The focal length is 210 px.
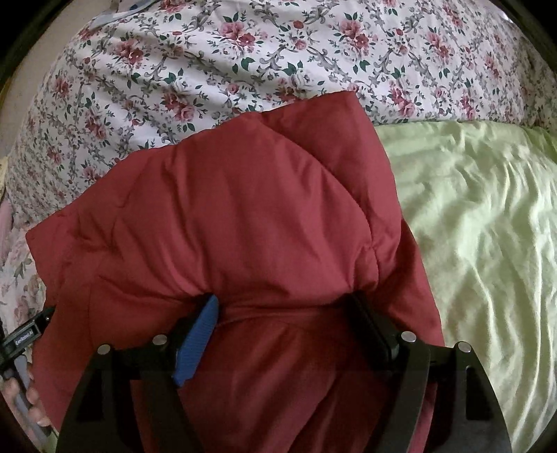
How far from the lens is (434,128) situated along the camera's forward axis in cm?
21.3

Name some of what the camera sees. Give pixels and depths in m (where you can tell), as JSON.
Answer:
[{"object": "pale green sheet", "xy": [487, 227]}, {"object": "floral bedsheet", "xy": [209, 70], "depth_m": 0.181}]

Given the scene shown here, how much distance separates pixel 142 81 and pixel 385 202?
11.70 inches

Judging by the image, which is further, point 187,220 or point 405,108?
point 405,108

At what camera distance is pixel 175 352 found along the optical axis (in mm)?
62

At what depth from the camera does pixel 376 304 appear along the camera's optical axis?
96 mm

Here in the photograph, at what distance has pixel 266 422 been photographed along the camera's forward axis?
0.061m

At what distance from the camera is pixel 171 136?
9.42 inches

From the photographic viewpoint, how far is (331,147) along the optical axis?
9.9cm

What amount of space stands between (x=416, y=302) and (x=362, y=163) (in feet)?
0.245

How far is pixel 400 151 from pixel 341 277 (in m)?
0.197

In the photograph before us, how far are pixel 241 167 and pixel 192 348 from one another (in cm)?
8.3

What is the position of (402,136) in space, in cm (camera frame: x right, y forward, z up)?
(15.3, 21.9, 12.9)

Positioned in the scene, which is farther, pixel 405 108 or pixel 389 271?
pixel 405 108

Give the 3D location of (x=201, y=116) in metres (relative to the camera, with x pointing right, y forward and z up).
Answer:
(-0.103, 0.226, 0.155)

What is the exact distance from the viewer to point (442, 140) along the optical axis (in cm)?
20.1

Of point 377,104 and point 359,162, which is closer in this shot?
point 359,162

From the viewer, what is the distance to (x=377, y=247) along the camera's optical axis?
0.336 feet
